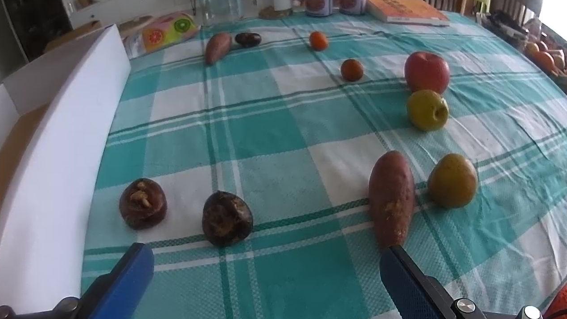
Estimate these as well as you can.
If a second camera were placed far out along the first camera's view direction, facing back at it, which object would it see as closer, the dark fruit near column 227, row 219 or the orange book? the orange book
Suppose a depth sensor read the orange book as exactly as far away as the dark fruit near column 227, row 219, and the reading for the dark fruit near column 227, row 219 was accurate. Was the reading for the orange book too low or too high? too low
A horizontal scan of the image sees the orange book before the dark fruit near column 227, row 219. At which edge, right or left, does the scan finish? left
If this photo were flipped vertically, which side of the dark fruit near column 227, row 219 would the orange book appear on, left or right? right
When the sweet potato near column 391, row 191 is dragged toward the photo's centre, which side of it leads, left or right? left
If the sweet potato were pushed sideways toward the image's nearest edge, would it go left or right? right
